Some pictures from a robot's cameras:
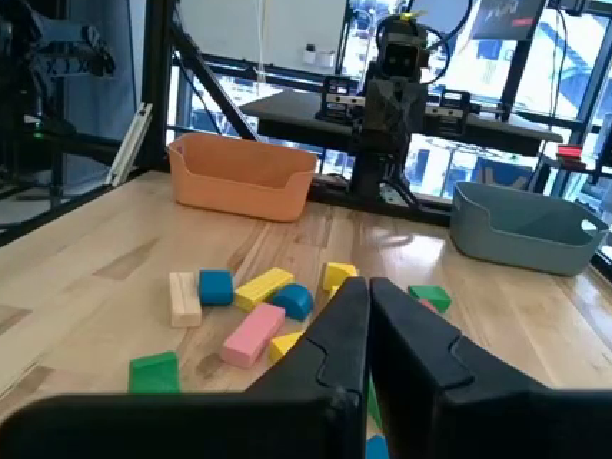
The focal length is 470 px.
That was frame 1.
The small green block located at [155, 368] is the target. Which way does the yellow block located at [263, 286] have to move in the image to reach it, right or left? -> left
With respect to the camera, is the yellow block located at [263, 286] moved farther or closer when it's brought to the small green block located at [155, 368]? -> closer
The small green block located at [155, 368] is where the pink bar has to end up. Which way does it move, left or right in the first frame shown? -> left
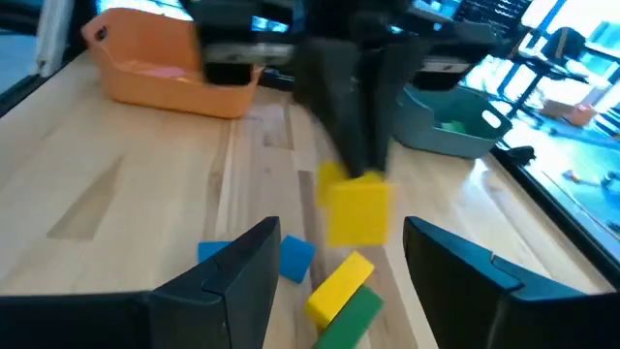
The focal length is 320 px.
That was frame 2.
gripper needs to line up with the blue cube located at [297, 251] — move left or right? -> left
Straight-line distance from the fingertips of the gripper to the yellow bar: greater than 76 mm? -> yes
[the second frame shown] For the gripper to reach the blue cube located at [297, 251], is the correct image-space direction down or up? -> down
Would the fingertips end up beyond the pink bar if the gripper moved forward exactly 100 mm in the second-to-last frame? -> no
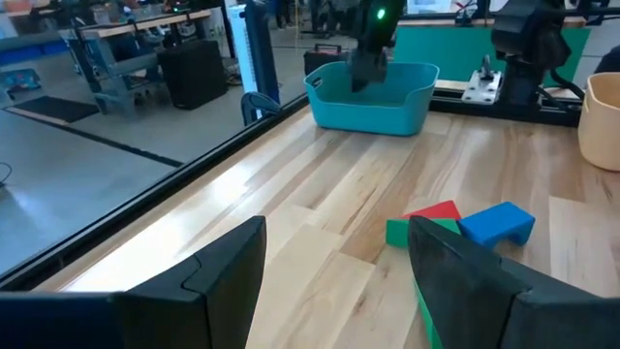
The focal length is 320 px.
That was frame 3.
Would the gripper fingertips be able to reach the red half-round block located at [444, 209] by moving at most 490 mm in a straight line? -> yes
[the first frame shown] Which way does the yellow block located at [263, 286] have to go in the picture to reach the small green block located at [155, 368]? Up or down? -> down
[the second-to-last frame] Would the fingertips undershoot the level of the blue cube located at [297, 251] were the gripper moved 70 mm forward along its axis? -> yes
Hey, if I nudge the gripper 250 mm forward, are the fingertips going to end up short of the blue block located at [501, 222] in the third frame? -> no
